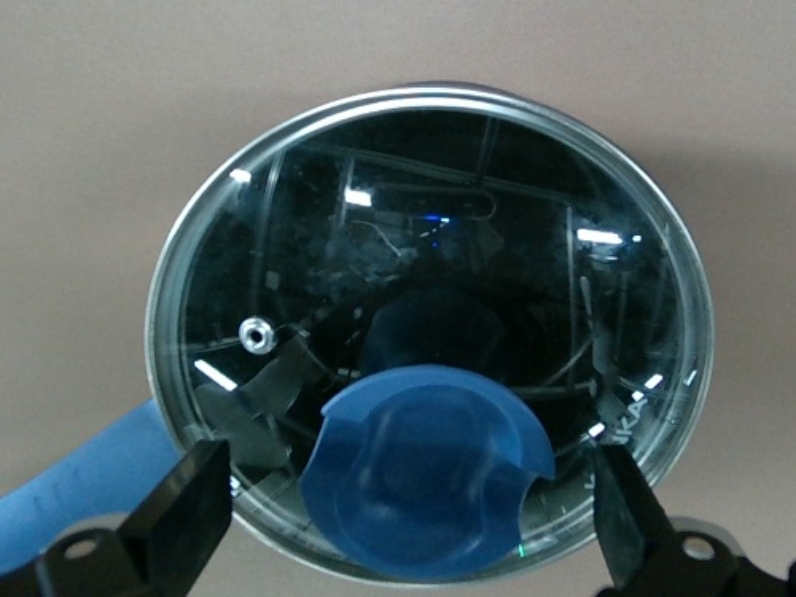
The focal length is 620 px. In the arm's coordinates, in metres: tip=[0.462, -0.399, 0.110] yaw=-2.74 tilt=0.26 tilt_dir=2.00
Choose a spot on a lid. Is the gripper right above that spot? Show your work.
Lid: pixel (457, 226)
Where the gripper would land: (415, 455)
Offset right in the picture: about 0.013 m
Offset up in the picture: about 0.046 m
Picture right, in the arm's axes = (cos(yaw), sin(yaw)) = (cos(-2.74), sin(-2.74)) = (-0.920, -0.391)
Picture up, in the arm's axes = (-sin(yaw), cos(yaw)) = (0.391, -0.920)
Move = offset right * picture right + offset up * picture up = 0.013 * (-0.920, -0.391) + 0.046 * (0.391, -0.920) = (0.006, -0.047) m
Goal = tip + move = (0.462, -0.399) + (0.006, -0.047) = (0.468, -0.446) m
Length of the move = sqrt(0.006^2 + (-0.047)^2) = 0.047 m
Lined up (within 0.02 m)? 0.047 >= 0.02, so no
